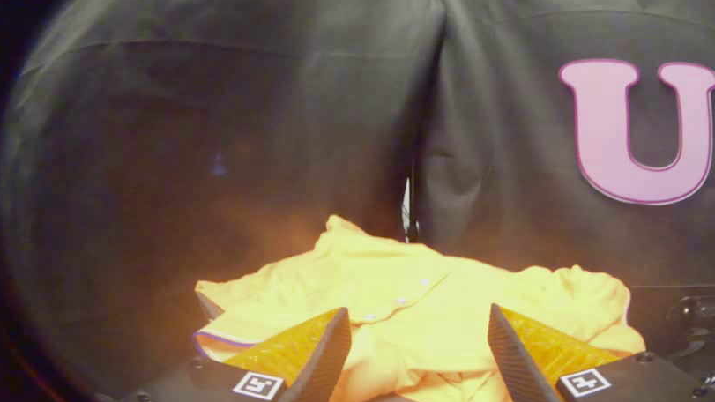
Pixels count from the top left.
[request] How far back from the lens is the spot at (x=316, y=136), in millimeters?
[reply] 449 millimeters.
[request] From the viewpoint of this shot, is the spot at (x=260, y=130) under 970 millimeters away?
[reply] Yes.
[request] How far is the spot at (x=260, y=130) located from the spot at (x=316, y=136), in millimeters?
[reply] 92 millimeters.
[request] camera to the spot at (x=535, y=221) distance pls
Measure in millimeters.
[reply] 491 millimeters.
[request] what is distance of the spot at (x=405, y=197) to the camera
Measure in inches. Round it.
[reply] 23 inches.
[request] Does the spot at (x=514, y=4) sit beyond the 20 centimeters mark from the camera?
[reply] Yes.
